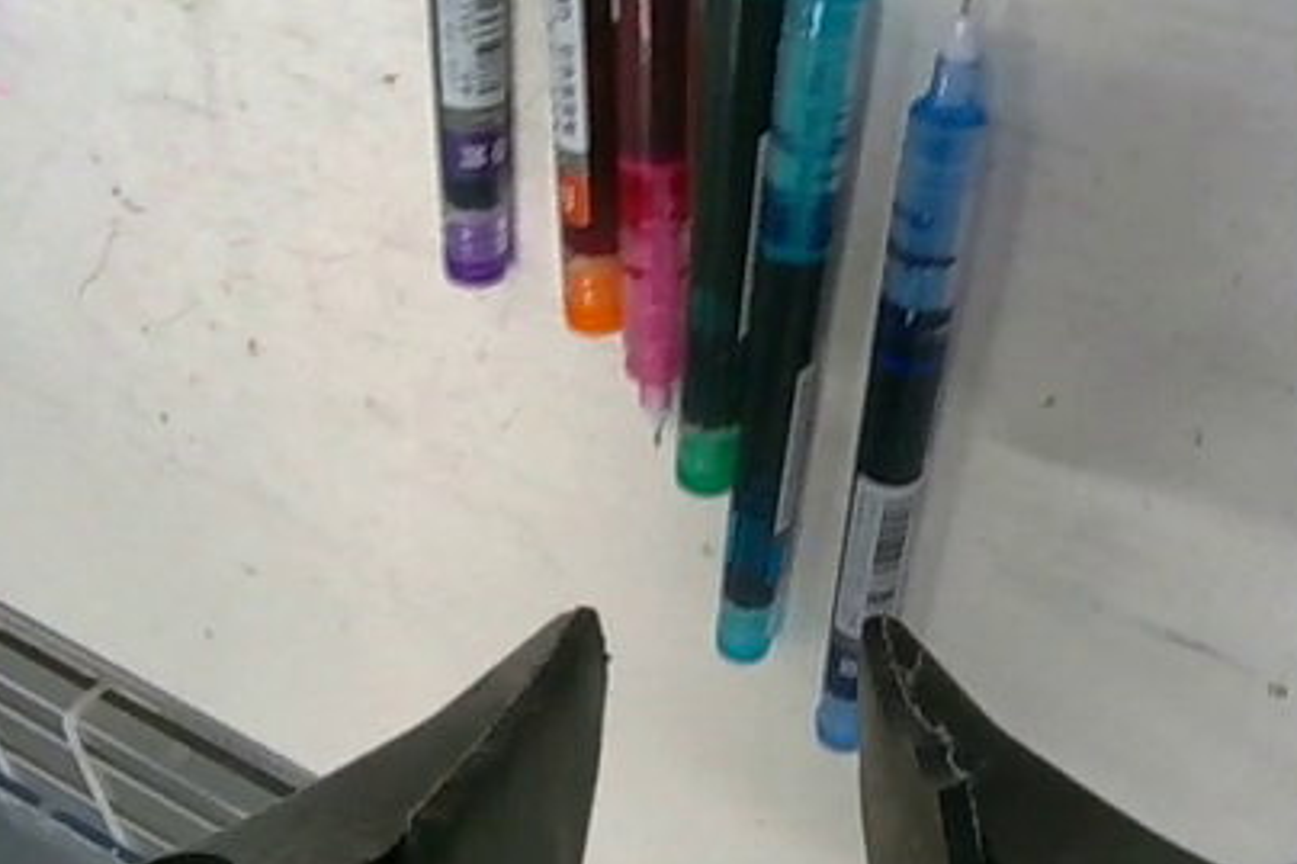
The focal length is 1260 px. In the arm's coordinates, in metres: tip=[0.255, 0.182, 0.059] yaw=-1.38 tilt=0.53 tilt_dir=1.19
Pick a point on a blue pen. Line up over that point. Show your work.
Blue pen: at (948, 117)
Where the gripper would land: (851, 490)
Offset right in the picture: about 0.009 m
Offset up in the picture: about 0.054 m
Picture right, in the arm's axes = (cos(yaw), sin(yaw)) = (cos(-1.38), sin(-1.38)) = (0.190, -0.982)
Picture up, in the arm's axes = (-sin(yaw), cos(yaw)) = (0.982, 0.190)
Move = offset right * picture right + offset up * picture up = 0.009 * (0.190, -0.982) + 0.054 * (0.982, 0.190) = (0.055, 0.001) m
Target = tip + move = (0.255, 0.182) + (0.055, 0.001) = (0.310, 0.183) m
Distance to move = sqrt(0.055^2 + 0.001^2) = 0.055 m
Lined up already (within 0.02 m)? 0.055 >= 0.02, so no
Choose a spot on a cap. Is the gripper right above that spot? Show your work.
Cap: at (592, 274)
Where the gripper would land: (851, 490)
Offset right in the picture: about -0.041 m
Offset up in the picture: about 0.025 m
Picture right, in the arm's axes = (cos(yaw), sin(yaw)) = (cos(-1.38), sin(-1.38)) = (0.190, -0.982)
Picture up, in the arm's axes = (-sin(yaw), cos(yaw)) = (0.982, 0.190)
Move = offset right * picture right + offset up * picture up = -0.041 * (0.190, -0.982) + 0.025 * (0.982, 0.190) = (0.017, 0.045) m
Target = tip + move = (0.255, 0.182) + (0.017, 0.045) = (0.272, 0.227) m
Distance to move = sqrt(0.017^2 + 0.045^2) = 0.048 m
Lined up (within 0.02 m)? 0.048 >= 0.02, so no
